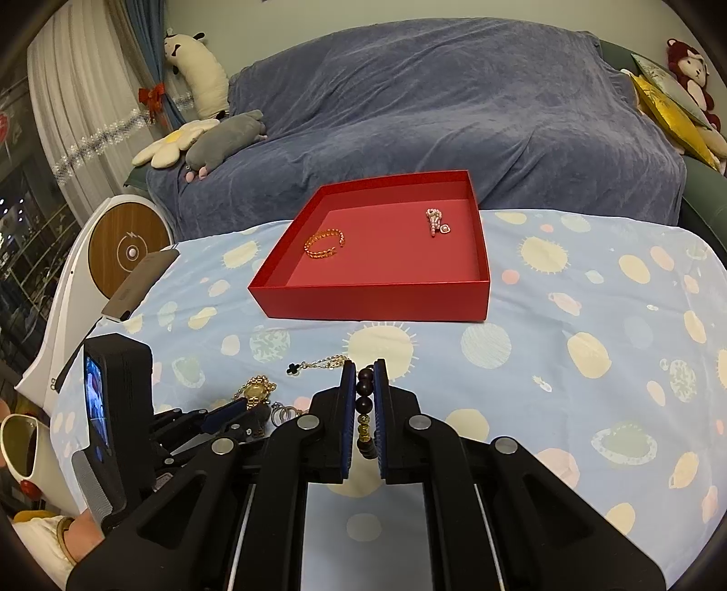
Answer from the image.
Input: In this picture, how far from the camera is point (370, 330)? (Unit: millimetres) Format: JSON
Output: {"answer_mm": 264}
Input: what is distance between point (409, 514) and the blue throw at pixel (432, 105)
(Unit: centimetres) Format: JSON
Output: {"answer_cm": 115.0}
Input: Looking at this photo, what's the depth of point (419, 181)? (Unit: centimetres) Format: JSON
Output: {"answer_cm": 39.2}
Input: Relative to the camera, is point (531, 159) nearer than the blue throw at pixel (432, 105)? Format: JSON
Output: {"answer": true}
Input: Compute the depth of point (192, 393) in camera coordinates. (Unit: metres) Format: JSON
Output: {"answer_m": 0.256}
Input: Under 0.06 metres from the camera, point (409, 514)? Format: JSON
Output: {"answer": false}
